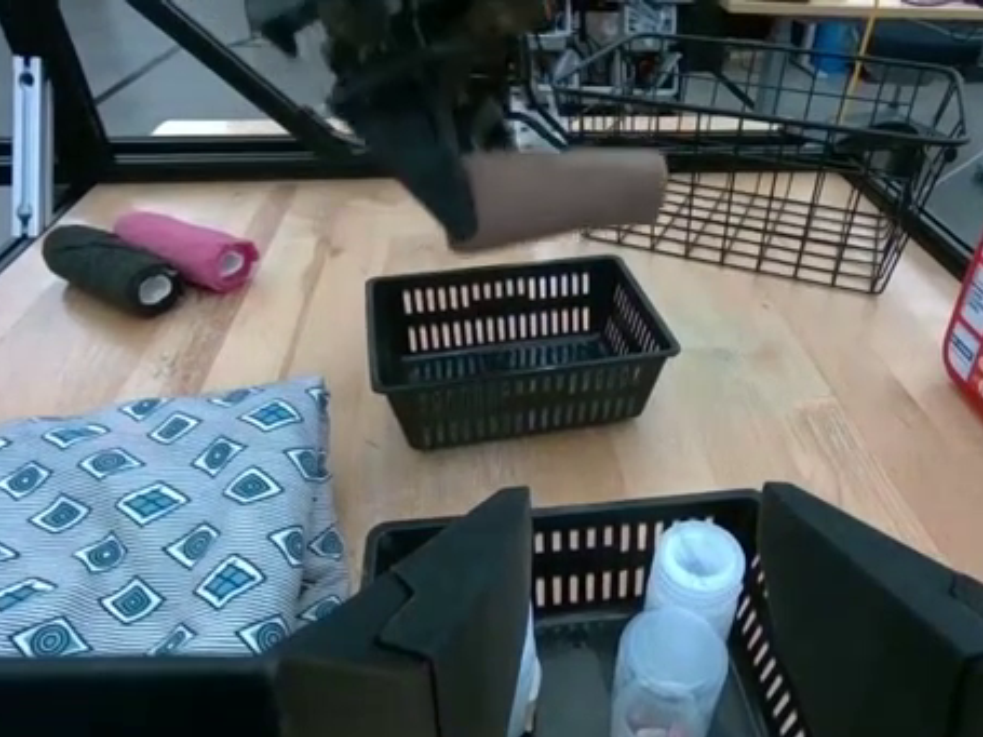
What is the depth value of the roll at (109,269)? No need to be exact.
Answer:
~46 cm
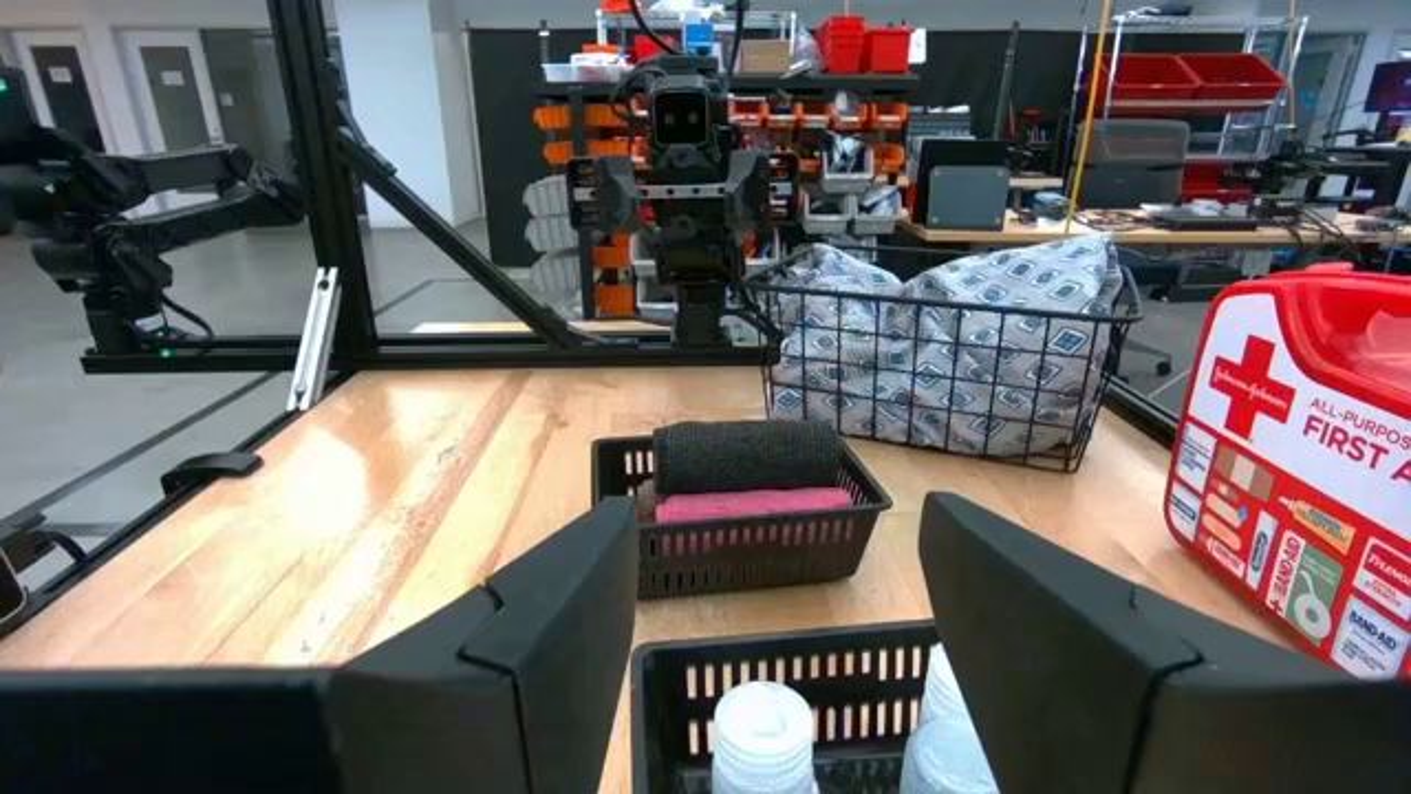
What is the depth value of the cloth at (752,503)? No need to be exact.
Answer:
~39 cm
